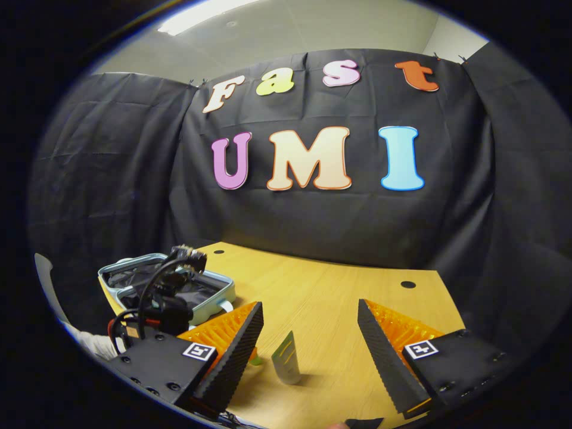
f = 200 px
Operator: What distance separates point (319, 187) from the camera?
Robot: 73.8 centimetres
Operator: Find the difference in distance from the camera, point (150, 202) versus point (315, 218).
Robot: 21.5 centimetres
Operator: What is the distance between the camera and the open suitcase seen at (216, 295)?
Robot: 40.6 centimetres
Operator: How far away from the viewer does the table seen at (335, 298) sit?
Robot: 49.1 centimetres
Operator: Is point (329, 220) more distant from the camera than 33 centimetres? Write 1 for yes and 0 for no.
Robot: 1
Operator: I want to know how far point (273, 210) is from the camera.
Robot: 83.5 centimetres
